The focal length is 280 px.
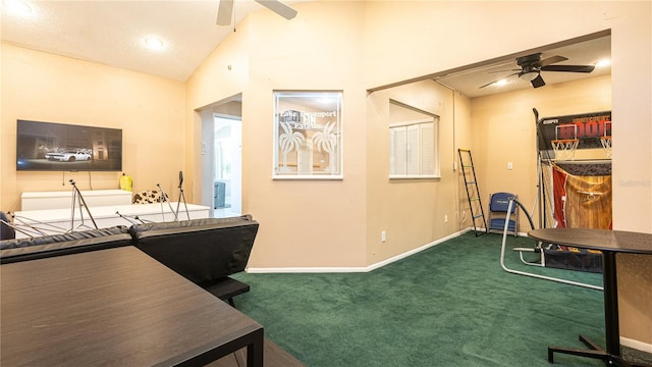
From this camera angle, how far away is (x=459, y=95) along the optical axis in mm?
5449

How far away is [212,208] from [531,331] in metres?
4.63

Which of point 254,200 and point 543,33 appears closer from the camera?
point 543,33

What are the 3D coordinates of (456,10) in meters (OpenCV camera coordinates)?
(1.19, -1.57, 2.58)

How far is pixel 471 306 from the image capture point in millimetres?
2447

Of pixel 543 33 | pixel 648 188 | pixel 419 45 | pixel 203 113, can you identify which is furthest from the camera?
pixel 203 113

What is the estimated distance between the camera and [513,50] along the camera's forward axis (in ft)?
7.47

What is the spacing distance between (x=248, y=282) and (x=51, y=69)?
4.07 meters

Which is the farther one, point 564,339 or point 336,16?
point 336,16

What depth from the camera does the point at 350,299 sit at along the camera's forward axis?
8.50 feet

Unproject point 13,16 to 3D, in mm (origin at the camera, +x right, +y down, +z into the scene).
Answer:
(-3493, -1863, 3170)

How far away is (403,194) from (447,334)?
2.20 metres

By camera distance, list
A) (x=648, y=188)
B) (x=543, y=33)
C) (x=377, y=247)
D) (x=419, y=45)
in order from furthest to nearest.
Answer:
1. (x=377, y=247)
2. (x=419, y=45)
3. (x=543, y=33)
4. (x=648, y=188)

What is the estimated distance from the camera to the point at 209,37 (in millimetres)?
3844

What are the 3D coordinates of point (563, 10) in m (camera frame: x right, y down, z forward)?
(1.73, -1.25, 2.06)

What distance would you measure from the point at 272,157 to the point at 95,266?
2334mm

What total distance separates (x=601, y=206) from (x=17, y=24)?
282 inches

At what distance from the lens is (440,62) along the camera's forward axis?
2.68 m

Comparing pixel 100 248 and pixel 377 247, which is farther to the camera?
pixel 377 247

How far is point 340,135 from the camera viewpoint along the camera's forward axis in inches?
134

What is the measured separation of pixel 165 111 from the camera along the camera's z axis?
485 centimetres

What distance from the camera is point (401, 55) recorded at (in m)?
3.00

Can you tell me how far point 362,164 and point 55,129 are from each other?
167 inches
